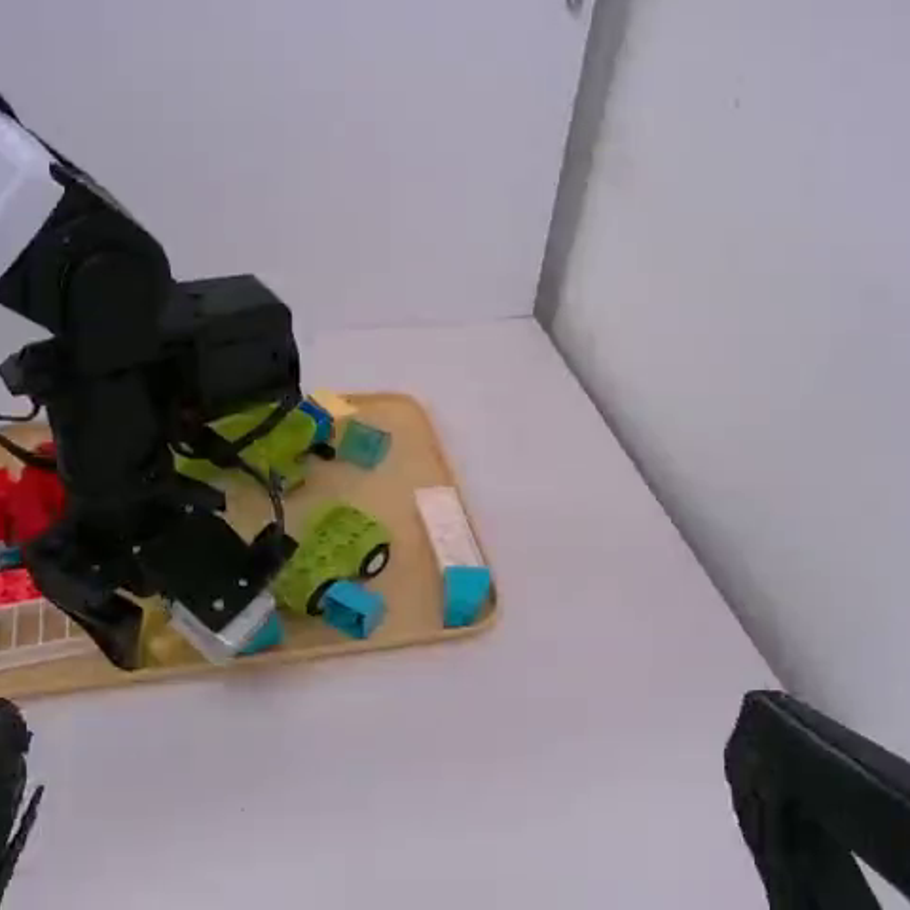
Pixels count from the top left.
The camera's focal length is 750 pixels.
Operator: How far are the fingers' ends from the green vehicle located at column 344, row 545?
1. 0.425 m 2. 0.664 m 3. 1.038 m
Robot: 1.
Operator: How far does the TCP still need to travel forward to reach the level of the teal block located at column 465, row 582?
1. 0.925 m 2. 0.338 m 3. 0.559 m
Robot: 2.
Operator: Please find the distance between the wooden tray located at column 410, row 582 and the gripper's fingertips.
1. 0.437 m 2. 0.201 m 3. 0.093 m 4. 0.043 m
Robot: 1.
Operator: gripper to the teal block located at column 465, row 582: go left or go right?
1. left 2. right
Robot: 2.
